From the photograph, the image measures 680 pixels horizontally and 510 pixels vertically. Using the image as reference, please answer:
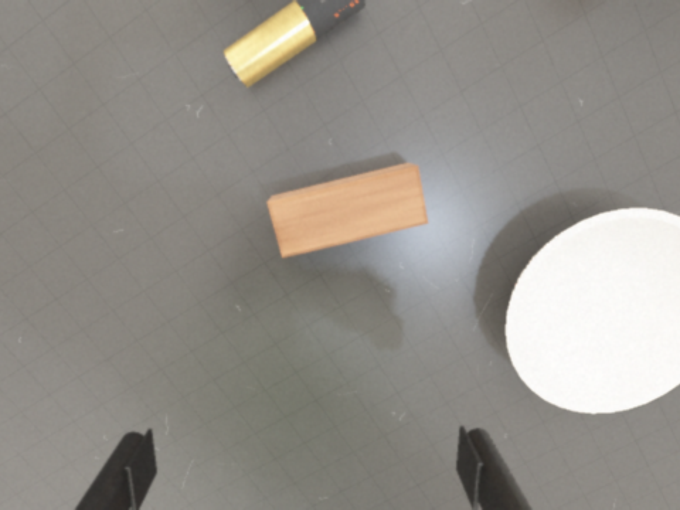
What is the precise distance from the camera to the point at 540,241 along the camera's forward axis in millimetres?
182

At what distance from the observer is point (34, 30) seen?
0.151 m

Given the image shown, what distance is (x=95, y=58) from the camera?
15.5 cm

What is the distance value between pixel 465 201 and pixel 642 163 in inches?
2.81

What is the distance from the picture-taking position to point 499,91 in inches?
6.52

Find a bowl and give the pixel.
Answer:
(616, 310)

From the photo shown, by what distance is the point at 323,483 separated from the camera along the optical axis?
0.210 meters

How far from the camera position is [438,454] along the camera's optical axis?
0.209 m

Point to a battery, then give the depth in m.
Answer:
(286, 36), 0.144 m

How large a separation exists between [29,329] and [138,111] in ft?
0.352

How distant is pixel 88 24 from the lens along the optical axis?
5.98 inches

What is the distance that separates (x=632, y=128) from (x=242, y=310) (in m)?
0.173

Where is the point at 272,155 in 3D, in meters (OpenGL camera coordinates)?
(-0.027, 0.039, -0.167)

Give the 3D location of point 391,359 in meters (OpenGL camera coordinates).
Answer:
(0.023, -0.047, -0.194)

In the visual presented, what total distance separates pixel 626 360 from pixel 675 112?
10.2 centimetres

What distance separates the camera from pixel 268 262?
0.588 ft

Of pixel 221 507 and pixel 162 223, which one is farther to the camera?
pixel 221 507

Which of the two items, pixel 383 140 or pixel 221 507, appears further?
pixel 221 507

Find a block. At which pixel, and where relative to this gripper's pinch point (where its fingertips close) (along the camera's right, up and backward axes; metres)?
(349,210), offset (0.014, 0.077, -0.020)
